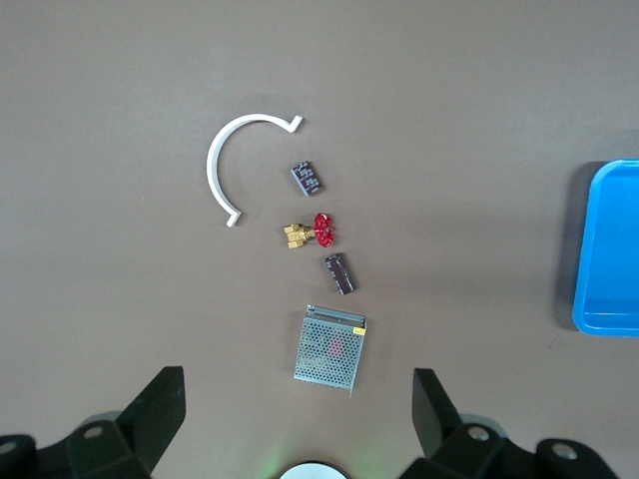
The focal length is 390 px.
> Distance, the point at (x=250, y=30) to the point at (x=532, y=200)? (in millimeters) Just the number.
491
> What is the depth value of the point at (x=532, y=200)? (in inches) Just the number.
22.9
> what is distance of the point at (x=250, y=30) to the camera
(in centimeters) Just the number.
56.4
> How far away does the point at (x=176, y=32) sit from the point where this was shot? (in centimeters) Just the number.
57.2
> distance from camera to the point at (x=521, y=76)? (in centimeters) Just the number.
54.9
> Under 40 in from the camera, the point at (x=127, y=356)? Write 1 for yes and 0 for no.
1
